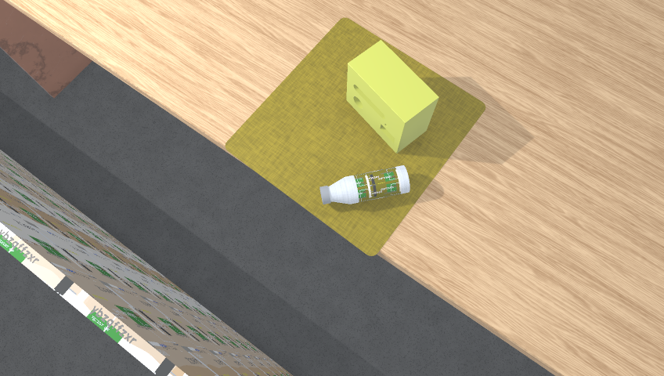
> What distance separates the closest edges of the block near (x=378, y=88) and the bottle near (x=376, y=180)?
about 0.035 m
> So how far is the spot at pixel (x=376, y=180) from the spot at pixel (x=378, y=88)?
about 0.148 m
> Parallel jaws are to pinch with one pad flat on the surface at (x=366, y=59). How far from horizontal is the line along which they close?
about 90°
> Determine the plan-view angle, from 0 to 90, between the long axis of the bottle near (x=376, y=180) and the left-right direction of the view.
about 12°
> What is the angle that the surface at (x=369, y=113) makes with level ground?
about 90°
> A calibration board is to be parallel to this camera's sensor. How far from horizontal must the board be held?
about 20°
